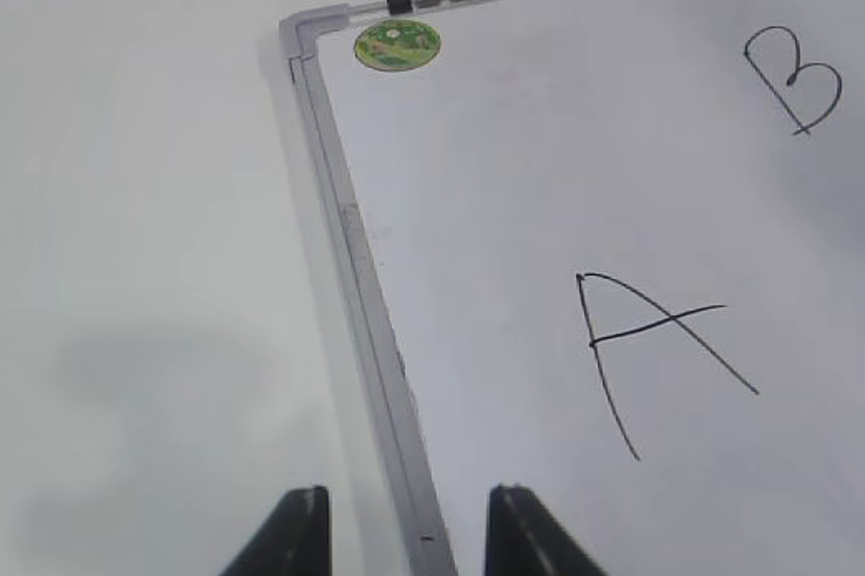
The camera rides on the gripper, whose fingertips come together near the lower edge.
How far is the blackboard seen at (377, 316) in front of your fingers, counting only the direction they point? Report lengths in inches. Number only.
11.7

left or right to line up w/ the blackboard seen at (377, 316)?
left

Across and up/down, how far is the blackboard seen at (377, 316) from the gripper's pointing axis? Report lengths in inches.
left 0.5, down 2.7

